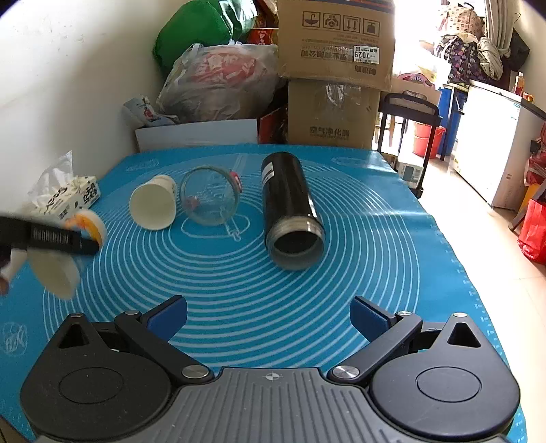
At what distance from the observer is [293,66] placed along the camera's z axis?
1.523ft

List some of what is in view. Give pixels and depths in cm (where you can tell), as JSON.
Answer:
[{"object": "plain white paper cup", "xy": [153, 205], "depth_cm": 32.1}, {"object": "clear glass jar", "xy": [210, 196]}, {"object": "blue mat", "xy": [358, 255], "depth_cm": 29.6}, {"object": "black flask", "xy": [290, 207], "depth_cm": 26.5}]

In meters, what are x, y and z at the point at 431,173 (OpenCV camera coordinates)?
(1.238, -0.519, 1.687)

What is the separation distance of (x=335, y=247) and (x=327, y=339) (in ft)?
0.419

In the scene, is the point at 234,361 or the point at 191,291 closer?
the point at 234,361

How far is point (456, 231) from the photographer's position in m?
1.111

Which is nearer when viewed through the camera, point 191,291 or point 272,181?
point 191,291

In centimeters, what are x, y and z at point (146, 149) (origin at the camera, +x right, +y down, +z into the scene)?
(-36.6, -26.0, 63.8)

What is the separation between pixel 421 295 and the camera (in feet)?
0.799

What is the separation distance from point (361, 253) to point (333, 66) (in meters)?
0.422

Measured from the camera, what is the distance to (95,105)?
0.435 m

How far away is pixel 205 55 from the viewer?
55.8 centimetres

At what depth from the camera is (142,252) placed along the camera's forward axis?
30.1 cm

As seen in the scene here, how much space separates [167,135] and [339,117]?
0.458 m

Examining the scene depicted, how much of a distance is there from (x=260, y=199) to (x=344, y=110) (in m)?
0.388

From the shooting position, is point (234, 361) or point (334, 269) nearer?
point (234, 361)

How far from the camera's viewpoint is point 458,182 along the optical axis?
1600 mm

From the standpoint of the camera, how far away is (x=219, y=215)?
33.8 centimetres
